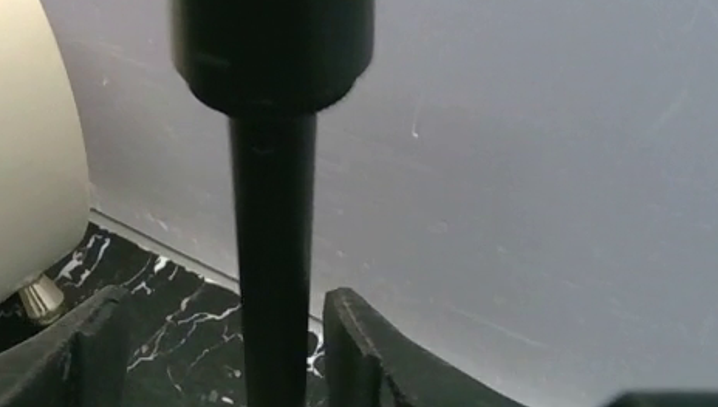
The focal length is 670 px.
<question>If you stretched a string from the surface at column 646, row 39 straight to the surface at column 288, row 144, how long would it be?</question>
<answer>20.1cm.</answer>
<question>In this image, is the surface at column 647, row 178 over 70cm away from the camera?</question>
<answer>No.</answer>
<question>Is the surface at column 118, row 126 or is the surface at column 506, row 163 the farther one from the camera?</question>
<answer>The surface at column 118, row 126.</answer>
<question>Estimate the camera's range to the surface at column 288, row 144.</question>
<answer>8.6cm.</answer>
<question>Please report the distance between the lens and the surface at column 437, row 392.</question>
<answer>8.7cm.</answer>
